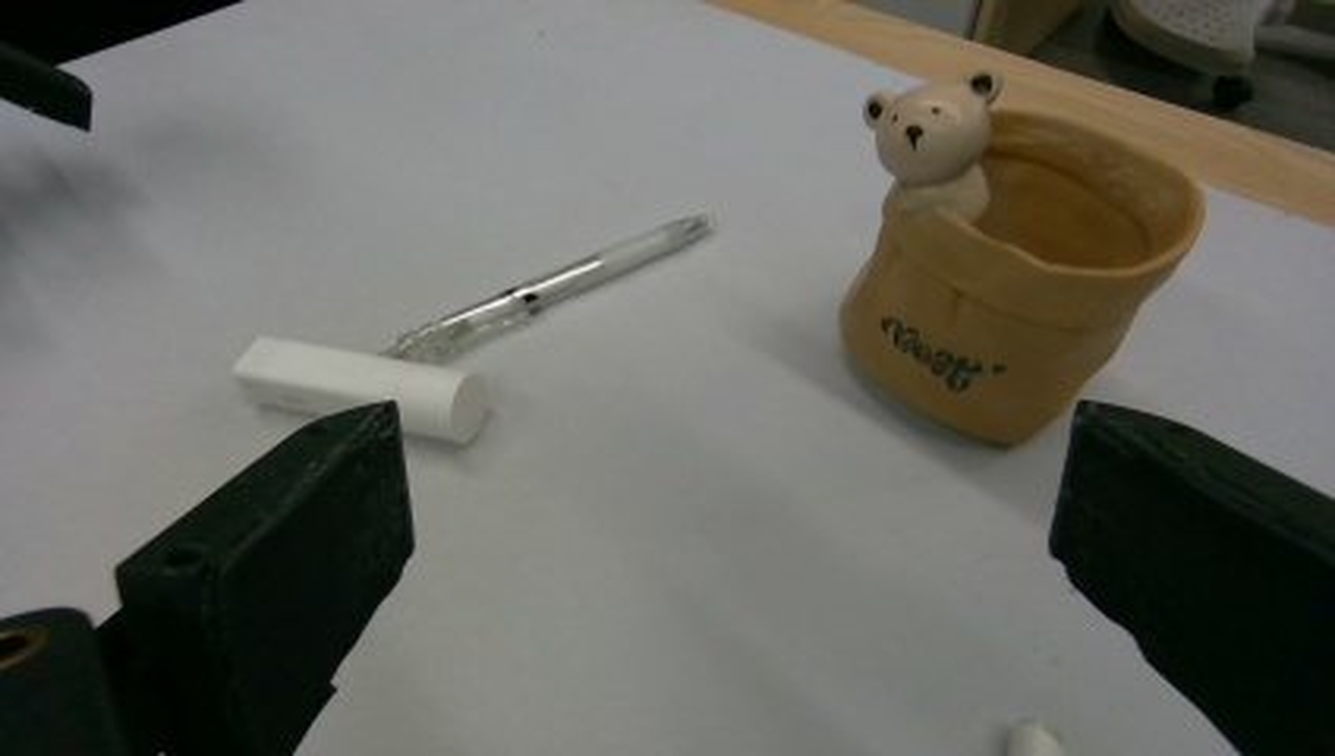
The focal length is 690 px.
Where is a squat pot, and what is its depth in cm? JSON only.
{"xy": [1015, 291], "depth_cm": 17.5}
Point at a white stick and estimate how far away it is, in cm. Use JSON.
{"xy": [360, 389], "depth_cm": 22.8}
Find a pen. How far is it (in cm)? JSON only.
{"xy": [552, 288], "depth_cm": 27.2}
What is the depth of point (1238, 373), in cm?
23.5
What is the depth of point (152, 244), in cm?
32.0
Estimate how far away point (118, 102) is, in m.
0.41
